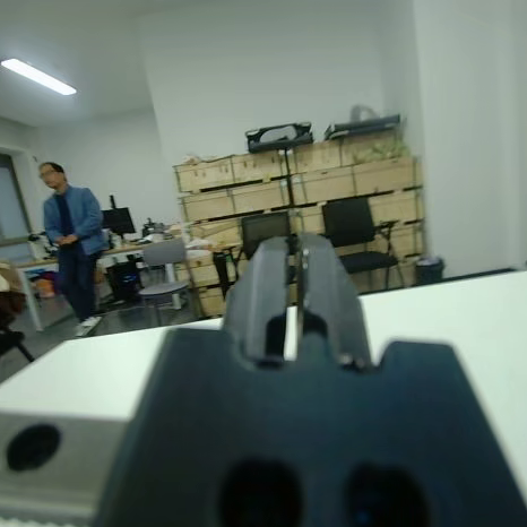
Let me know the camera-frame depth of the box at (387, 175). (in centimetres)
291
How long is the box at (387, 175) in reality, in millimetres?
483
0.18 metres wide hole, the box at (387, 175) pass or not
nope
